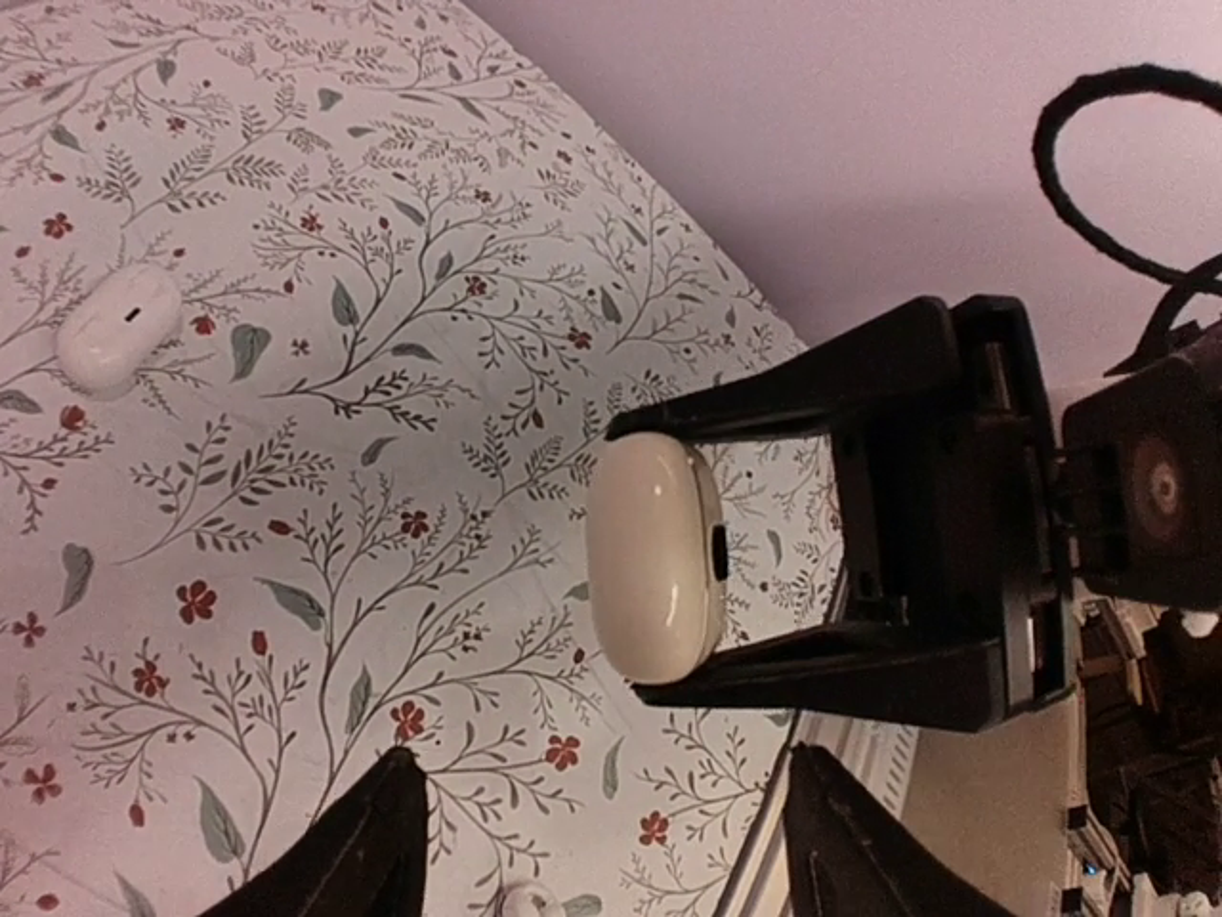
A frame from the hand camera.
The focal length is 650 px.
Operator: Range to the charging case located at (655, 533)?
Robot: 12.3 centimeters
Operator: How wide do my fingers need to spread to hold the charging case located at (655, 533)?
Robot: 2.9 centimeters
